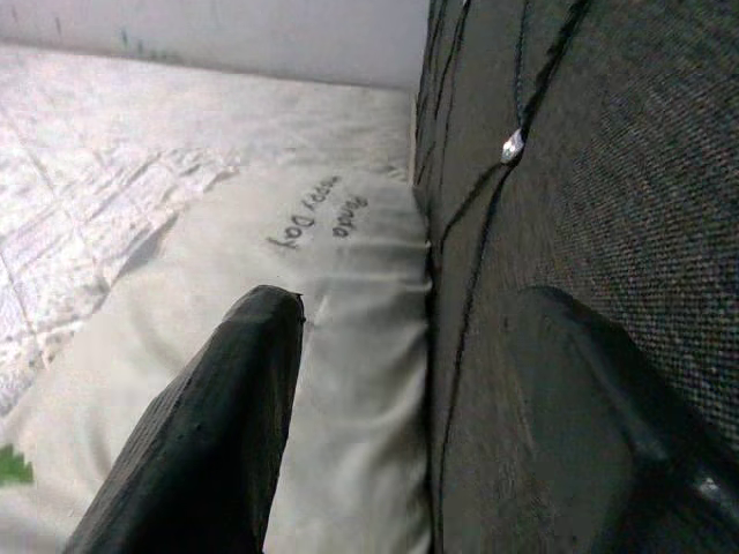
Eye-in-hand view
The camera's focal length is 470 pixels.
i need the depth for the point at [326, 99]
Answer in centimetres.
117.0

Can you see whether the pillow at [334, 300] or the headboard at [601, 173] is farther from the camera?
pillow

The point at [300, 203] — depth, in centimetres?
47.4

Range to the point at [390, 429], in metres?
0.308

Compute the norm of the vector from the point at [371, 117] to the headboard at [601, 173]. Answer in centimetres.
104.0

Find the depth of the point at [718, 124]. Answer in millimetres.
84

